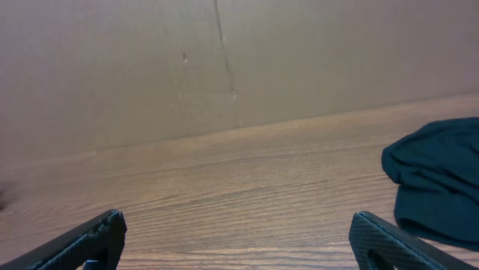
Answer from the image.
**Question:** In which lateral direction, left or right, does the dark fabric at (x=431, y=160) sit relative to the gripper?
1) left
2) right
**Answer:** 2

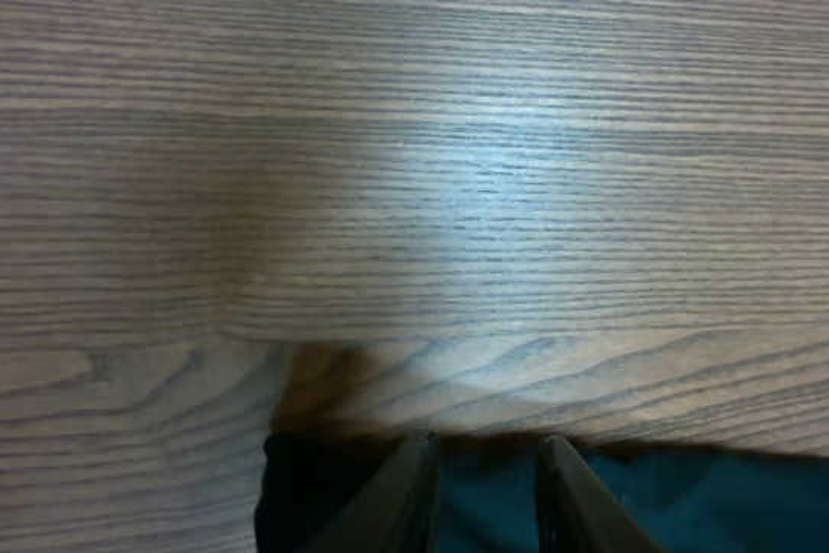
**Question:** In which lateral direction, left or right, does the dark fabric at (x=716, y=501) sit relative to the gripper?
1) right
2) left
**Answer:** 1

